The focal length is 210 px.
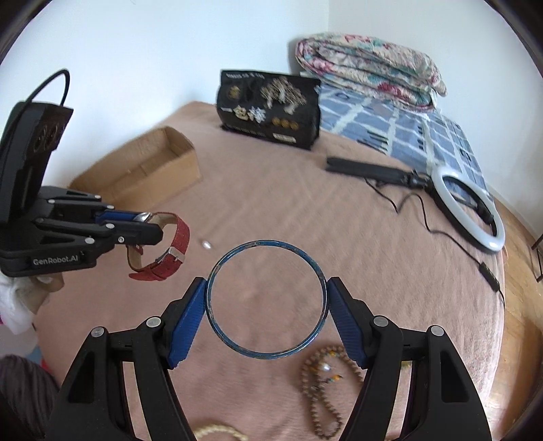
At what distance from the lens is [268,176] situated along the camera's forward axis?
0.346 metres

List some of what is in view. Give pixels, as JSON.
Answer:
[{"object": "blue bangle", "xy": [266, 244]}, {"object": "brown bead necklace", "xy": [317, 397]}]

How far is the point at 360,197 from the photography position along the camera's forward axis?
1.031 feet

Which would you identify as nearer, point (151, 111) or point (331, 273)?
point (331, 273)

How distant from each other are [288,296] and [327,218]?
12.7 cm

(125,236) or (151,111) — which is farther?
(151,111)

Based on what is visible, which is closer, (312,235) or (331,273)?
(331,273)

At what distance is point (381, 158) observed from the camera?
381 millimetres

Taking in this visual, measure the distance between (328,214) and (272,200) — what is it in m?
0.084

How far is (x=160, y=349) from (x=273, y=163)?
353 mm

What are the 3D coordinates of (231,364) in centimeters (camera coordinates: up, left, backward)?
(-13.9, 3.5, -17.2)

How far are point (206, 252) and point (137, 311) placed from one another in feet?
0.391

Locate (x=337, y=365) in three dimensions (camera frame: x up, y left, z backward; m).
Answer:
(-0.141, -0.071, -0.166)

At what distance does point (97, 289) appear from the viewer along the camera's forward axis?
21.6cm

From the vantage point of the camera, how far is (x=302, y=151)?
39.7 cm

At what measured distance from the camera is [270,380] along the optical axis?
0.532ft

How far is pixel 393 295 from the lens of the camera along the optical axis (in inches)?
8.24

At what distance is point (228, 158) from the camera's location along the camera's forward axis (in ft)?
1.262
